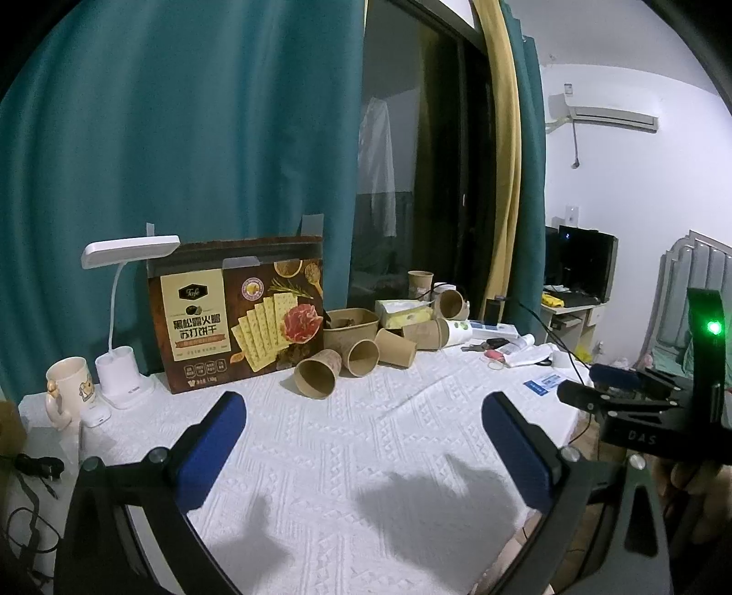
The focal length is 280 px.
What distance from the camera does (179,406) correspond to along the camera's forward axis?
15.16 inches

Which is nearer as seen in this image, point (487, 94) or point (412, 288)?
point (412, 288)

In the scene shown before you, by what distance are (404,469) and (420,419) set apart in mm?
110

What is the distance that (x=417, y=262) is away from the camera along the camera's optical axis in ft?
4.630

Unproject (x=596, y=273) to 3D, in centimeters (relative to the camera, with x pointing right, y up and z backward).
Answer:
(151.3, 25.1, -133.3)

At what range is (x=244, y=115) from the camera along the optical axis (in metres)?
0.448

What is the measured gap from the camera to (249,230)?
572 mm

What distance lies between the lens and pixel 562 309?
3.549ft

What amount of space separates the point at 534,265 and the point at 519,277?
3.65 inches

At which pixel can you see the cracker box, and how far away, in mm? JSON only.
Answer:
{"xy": [238, 316], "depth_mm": 461}

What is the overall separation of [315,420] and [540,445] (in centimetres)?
38.0

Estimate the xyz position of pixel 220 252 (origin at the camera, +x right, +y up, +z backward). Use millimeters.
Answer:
(-233, 98, -416)

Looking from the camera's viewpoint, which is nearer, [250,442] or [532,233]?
[250,442]

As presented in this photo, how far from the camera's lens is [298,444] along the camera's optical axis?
0.352 metres

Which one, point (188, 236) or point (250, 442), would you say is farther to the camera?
point (188, 236)

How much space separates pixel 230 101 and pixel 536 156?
118.3 centimetres

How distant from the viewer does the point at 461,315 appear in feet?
2.152

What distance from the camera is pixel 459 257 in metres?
1.238
